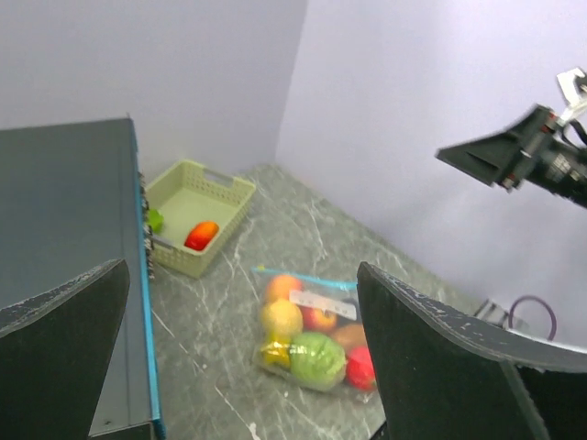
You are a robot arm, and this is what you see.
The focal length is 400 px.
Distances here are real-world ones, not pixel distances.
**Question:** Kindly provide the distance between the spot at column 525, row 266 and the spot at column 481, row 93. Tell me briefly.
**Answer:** They're about 14.5 in apart.

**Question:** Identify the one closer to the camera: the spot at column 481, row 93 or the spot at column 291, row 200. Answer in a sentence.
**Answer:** The spot at column 481, row 93 is closer to the camera.

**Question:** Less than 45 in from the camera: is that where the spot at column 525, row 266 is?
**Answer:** yes

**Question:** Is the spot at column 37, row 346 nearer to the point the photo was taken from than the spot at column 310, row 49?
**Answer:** yes

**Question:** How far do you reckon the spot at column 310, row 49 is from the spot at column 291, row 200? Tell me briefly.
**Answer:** Around 15.7 in.

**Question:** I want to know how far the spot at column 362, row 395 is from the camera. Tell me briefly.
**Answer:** Depth: 26.9 in.

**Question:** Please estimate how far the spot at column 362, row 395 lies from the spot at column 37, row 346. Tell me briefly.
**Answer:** Around 26.8 in, point to point.

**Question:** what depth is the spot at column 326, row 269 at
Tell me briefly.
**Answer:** Depth: 36.1 in.

